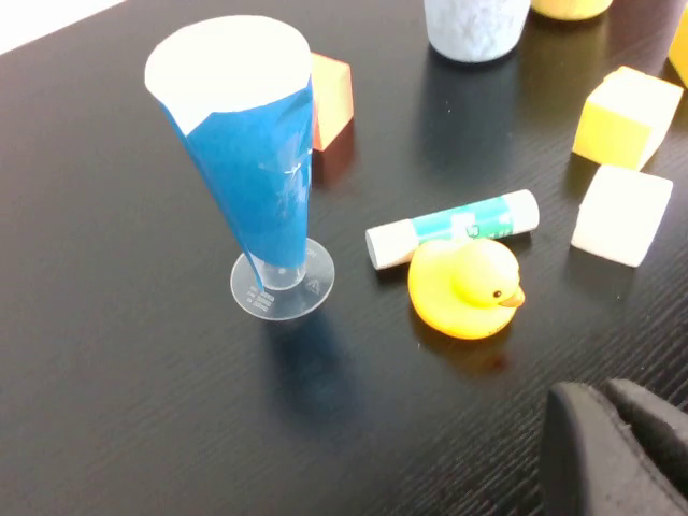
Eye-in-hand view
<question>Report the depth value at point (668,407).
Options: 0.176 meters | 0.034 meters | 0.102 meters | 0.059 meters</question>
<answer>0.102 meters</answer>
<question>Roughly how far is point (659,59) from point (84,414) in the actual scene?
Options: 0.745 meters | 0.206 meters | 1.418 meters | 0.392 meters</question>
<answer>0.392 meters</answer>
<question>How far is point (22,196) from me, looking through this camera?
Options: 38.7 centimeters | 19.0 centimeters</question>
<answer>38.7 centimeters</answer>
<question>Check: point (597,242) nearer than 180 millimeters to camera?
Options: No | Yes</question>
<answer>No</answer>
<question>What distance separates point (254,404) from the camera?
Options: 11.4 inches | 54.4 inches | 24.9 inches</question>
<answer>11.4 inches</answer>
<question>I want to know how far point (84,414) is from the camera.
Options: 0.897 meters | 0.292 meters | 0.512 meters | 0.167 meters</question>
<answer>0.292 meters</answer>
